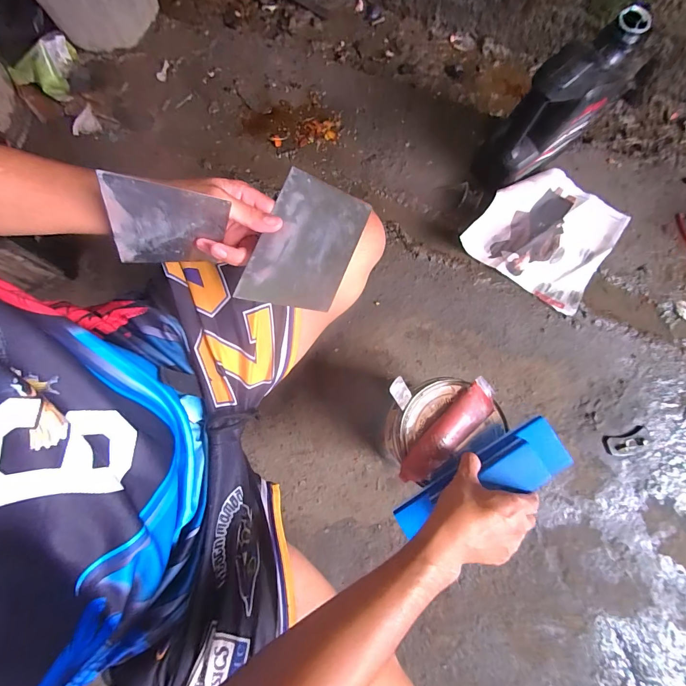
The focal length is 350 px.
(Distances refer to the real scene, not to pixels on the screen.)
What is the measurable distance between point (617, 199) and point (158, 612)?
1052 mm

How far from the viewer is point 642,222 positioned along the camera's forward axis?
0.758m

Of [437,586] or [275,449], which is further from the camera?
[275,449]

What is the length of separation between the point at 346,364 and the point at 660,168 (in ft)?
2.640

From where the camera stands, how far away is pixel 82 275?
0.749 m

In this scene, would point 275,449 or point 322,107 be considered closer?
point 275,449

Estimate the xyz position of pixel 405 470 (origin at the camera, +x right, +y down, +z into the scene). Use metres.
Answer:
(0.080, 0.164, 0.460)

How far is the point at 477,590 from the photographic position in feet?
2.168

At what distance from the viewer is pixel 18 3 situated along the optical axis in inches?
32.81

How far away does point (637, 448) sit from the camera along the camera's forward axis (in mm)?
689

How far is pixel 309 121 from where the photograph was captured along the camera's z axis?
2.624 feet

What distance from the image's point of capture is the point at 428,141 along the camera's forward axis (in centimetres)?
79.6

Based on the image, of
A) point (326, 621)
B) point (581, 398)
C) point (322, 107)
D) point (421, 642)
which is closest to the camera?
point (326, 621)

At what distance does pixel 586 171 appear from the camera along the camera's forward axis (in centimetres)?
78.0

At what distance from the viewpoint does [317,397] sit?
0.720m

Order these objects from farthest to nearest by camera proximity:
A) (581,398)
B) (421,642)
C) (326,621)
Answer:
(581,398), (421,642), (326,621)

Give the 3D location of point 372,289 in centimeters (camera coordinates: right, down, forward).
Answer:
(6.3, -11.5, 75.2)

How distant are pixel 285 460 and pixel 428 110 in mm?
840

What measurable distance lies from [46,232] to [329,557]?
656mm

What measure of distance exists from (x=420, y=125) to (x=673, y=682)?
117.3 cm

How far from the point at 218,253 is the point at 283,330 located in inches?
5.21

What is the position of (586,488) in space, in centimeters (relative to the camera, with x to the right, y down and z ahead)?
(47.0, 28.1, 68.5)
